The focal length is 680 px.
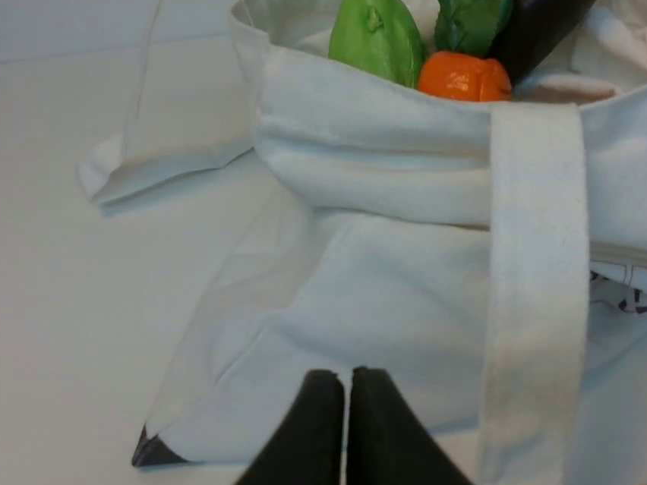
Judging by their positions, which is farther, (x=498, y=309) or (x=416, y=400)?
(x=416, y=400)

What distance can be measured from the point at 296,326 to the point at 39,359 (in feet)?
0.51

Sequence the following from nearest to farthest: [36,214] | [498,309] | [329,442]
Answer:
[329,442] < [498,309] < [36,214]

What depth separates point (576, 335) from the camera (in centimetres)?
17.7

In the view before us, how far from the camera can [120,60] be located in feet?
1.74

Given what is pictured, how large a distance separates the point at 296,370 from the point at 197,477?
0.07 metres

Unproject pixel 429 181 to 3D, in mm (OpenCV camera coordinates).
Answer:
(31, -18, 202)

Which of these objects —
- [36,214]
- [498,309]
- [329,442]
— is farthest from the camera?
[36,214]

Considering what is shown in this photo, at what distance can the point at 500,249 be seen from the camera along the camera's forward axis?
17.7cm

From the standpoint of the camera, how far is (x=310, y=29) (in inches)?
12.74

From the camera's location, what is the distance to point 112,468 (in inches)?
10.81

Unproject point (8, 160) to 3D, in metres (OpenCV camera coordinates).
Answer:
(-0.201, -0.052, 0.442)

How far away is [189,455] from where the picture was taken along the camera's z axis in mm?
265

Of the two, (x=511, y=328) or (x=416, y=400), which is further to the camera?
(x=416, y=400)

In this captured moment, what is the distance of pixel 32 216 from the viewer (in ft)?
1.31

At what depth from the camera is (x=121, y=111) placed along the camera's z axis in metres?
0.48

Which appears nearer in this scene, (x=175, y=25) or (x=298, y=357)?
(x=298, y=357)

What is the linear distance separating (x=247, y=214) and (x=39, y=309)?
117 mm

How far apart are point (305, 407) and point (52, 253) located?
0.31 metres

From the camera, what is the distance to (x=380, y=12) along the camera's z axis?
0.28 m

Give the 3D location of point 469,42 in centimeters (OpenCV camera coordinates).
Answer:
(6.0, -8.2, 28.3)

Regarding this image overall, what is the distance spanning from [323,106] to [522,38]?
132mm
